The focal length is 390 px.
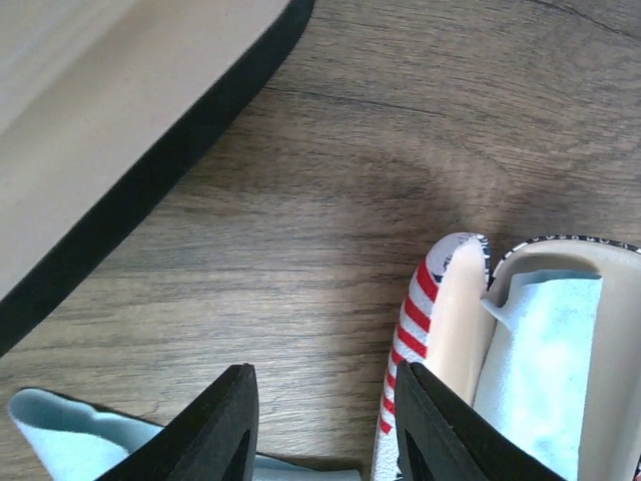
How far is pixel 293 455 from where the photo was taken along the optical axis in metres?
0.166

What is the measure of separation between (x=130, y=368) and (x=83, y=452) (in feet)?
0.106

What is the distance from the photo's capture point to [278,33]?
8.4 centimetres

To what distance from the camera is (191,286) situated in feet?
0.466

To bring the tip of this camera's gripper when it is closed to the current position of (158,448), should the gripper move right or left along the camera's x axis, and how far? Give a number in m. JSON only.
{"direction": "left", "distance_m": 0.025}

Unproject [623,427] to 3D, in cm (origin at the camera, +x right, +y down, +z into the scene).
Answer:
(10.7, 6.6, 14.0)

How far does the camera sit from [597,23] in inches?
5.90

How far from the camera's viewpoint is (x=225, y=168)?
0.444 feet

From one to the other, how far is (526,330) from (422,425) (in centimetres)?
8.9

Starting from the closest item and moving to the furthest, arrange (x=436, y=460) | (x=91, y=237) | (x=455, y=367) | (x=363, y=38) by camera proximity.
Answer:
(x=436, y=460) < (x=91, y=237) < (x=363, y=38) < (x=455, y=367)

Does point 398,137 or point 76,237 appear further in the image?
point 398,137

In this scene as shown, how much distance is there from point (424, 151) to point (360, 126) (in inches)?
1.05

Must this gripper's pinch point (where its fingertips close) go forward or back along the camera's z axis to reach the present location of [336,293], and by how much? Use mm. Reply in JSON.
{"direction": "forward", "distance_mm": 58}

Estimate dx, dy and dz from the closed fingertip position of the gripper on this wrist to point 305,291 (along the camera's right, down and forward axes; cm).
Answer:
(-0.8, -1.7, 5.6)

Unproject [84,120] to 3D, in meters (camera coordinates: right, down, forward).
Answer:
(-0.077, -0.039, 0.124)

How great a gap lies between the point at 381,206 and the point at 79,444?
5.45 inches

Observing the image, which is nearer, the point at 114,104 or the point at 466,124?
the point at 114,104

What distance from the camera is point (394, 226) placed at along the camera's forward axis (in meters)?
0.152

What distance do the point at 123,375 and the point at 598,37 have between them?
22.3cm

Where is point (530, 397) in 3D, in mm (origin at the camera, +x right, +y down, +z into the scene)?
(78, 58, 147)

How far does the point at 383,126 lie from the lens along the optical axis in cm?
14.3

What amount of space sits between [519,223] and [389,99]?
0.076 metres

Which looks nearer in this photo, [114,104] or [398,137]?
[114,104]

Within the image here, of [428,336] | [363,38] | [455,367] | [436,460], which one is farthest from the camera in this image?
[455,367]

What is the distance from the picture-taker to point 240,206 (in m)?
0.139

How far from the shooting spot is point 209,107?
8.5 cm

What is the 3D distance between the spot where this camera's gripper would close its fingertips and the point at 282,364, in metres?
0.064
